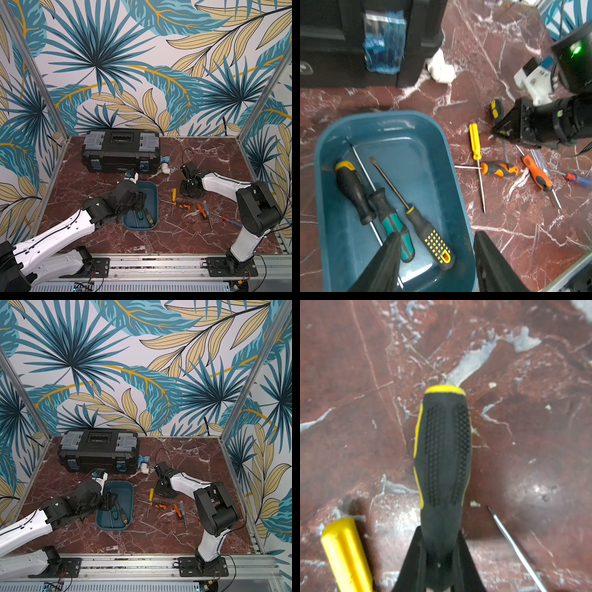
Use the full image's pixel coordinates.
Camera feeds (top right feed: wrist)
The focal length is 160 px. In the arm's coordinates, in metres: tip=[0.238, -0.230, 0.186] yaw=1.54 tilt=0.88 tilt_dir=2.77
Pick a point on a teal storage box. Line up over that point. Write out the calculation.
Teal storage box: at (381, 118)
Spot straight below the gripper: (397, 220)
Error right in the picture ≈ -0.037 m
Error up in the picture ≈ 0.124 m
Picture right, in the arm's axes = (cos(yaw), sin(yaw)) = (cos(1.54), sin(1.54)) = (0.031, 1.000)
Picture up, in the arm's axes = (-sin(yaw), cos(yaw)) = (-1.000, 0.031)
Move = error right · picture right + error up · picture up = -0.037 · (0.031, 1.000) + 0.124 · (-1.000, 0.031) = (-0.125, -0.033) m
Target = tip + move = (0.238, -0.230) + (-0.125, -0.033) = (0.113, -0.263) m
Distance to move = √((-0.125)² + (-0.033)²) = 0.129 m
Lined up before the move (within 0.02 m)? 0.129 ≥ 0.02, so no
